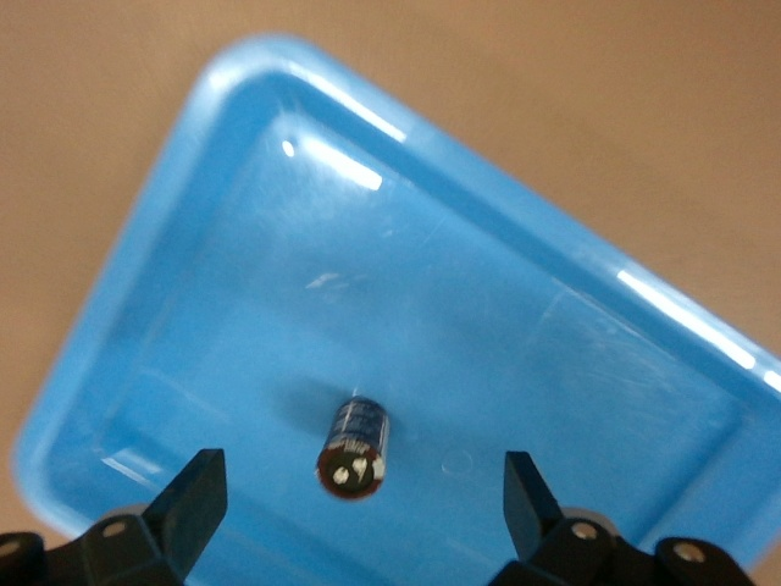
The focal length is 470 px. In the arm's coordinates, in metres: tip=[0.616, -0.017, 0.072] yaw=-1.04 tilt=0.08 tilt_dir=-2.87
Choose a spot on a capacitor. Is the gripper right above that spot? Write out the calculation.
Capacitor: at (355, 446)
Where the gripper would land: (377, 391)
Gap right in the picture ≈ -0.007 m
Gap up in the picture ≈ -0.008 m
Picture right, in the arm's axes = (cos(yaw), sin(yaw)) = (cos(-1.04), sin(-1.04)) = (0.506, -0.862)
Picture up, in the arm's axes = (-sin(yaw), cos(yaw)) = (0.862, 0.506)
Move = gap right · picture right + gap up · picture up = -0.007 · (0.506, -0.862) + (-0.008) · (0.862, 0.506) = (-0.010, 0.002) m
Target = tip + move = (0.616, -0.017) + (-0.010, 0.002) = (0.606, -0.015) m
Length of the move = √((-0.010)² + 0.002²) = 0.010 m
Lined up (within 0.02 m)? 0.010 < 0.02, so yes
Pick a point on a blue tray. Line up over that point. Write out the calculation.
Blue tray: at (148, 307)
Where the gripper would land: (377, 391)
Gap right in the picture ≈ -0.110 m
Gap up in the picture ≈ 0.048 m
Picture right, in the arm's axes = (cos(yaw), sin(yaw)) = (cos(-1.04), sin(-1.04)) = (0.506, -0.862)
Picture up, in the arm's axes = (-sin(yaw), cos(yaw)) = (0.862, 0.506)
Move = gap right · picture right + gap up · picture up = -0.110 · (0.506, -0.862) + 0.048 · (0.862, 0.506) = (-0.014, 0.119) m
Target = tip + move = (0.616, -0.017) + (-0.014, 0.119) = (0.602, 0.102) m
Length of the move = √((-0.014)² + 0.119²) = 0.120 m
Already lined up (within 0.02 m)? 0.120 ≥ 0.02, so no
